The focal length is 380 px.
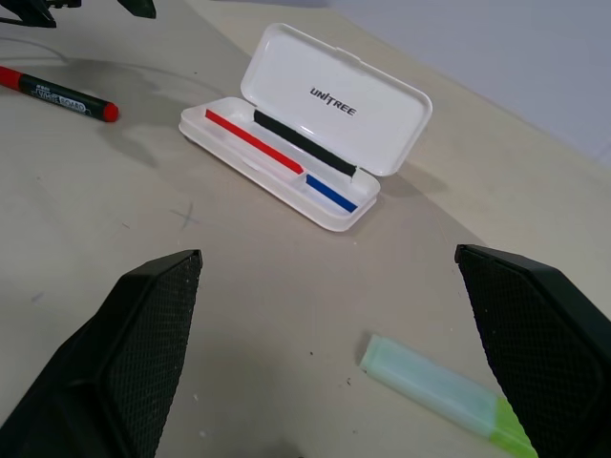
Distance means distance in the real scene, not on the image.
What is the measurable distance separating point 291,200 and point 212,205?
0.062 m

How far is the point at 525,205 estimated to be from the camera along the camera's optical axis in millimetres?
429

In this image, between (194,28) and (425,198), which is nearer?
(425,198)

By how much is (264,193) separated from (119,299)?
24.5 centimetres

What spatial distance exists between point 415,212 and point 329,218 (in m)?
0.105

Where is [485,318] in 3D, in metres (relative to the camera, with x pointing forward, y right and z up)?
(0.087, 0.043, -0.021)

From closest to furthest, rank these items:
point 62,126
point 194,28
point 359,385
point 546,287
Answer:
point 546,287, point 359,385, point 62,126, point 194,28

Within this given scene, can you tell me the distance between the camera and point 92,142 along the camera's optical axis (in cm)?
29.9

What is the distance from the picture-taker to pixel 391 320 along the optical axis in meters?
0.249

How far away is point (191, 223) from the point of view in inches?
10.36

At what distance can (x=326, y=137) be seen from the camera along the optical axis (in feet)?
1.148

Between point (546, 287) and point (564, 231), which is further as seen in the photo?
point (564, 231)

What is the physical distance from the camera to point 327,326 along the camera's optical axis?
232 mm

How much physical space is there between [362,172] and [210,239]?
15.8 centimetres

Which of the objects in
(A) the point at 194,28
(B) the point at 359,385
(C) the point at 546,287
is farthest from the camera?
(A) the point at 194,28

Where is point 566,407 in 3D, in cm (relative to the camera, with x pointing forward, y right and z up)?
(6.1, 4.4, -2.9)

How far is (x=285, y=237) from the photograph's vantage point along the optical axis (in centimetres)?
27.7

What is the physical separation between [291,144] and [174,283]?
30.1 centimetres

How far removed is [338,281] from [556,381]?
0.197 meters

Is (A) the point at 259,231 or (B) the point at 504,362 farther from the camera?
(A) the point at 259,231

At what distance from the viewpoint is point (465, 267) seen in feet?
0.317

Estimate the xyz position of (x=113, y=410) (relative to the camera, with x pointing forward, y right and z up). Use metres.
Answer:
(0.057, -0.029, -0.028)

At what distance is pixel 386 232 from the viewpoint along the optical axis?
0.314 meters
